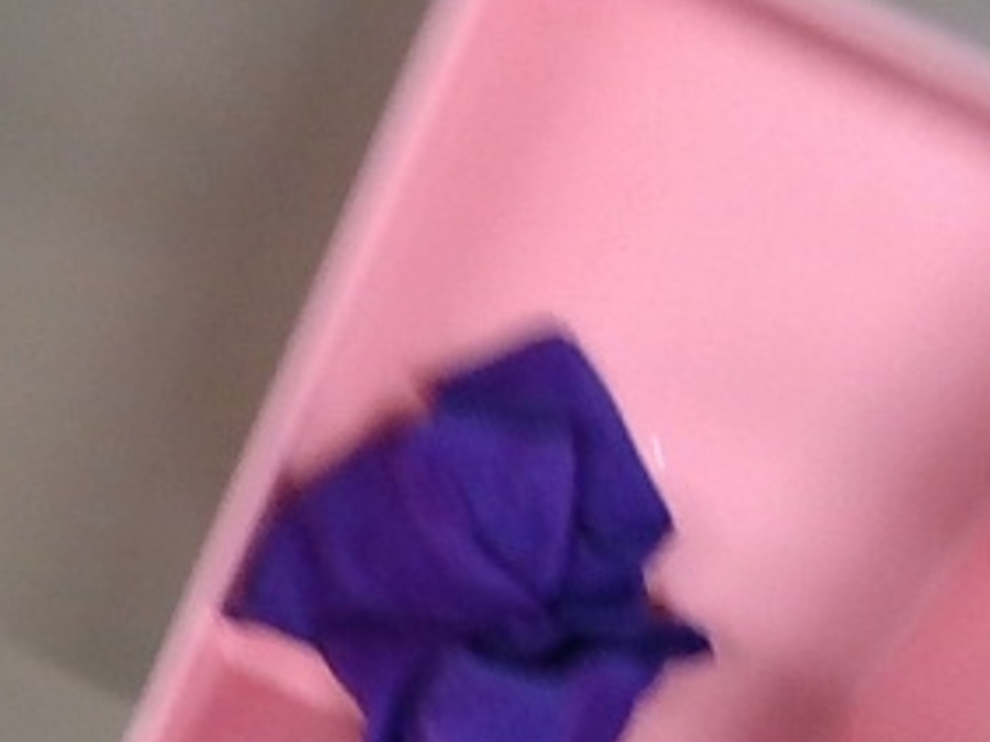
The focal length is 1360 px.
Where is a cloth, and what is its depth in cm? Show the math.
Location: (477, 586)
Endpoints: (364, 438), (627, 724)
Size in the image = sqrt((627 - 364)^2 + (724 - 438)^2) = 389 px
True size ≈ 13.6 cm
Depth = focal length * true size / size in the image = 1360 * 13.6 / 389 = 47.5 cm
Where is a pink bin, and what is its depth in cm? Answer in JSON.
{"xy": [918, 323], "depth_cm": 43.9}
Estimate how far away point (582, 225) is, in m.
0.441
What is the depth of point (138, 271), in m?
0.468
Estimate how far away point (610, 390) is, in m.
0.464
